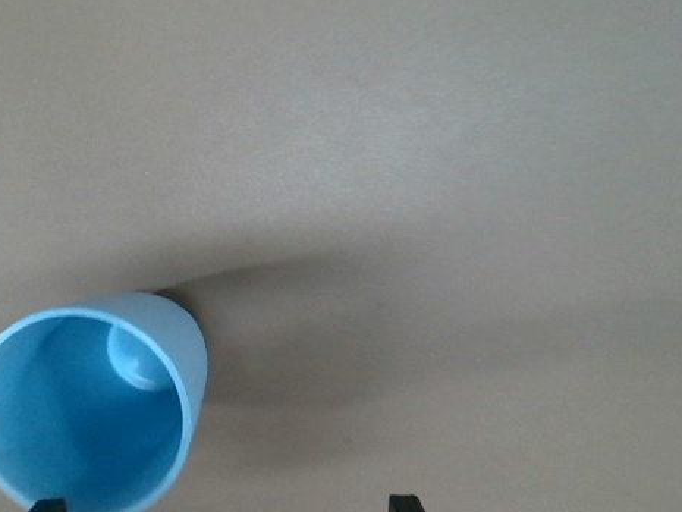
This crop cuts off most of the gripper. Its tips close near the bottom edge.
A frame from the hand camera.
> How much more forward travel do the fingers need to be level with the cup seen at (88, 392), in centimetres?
11.7 centimetres
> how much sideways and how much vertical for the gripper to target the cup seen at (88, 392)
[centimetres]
left by 7.6 centimetres, up by 0.2 centimetres
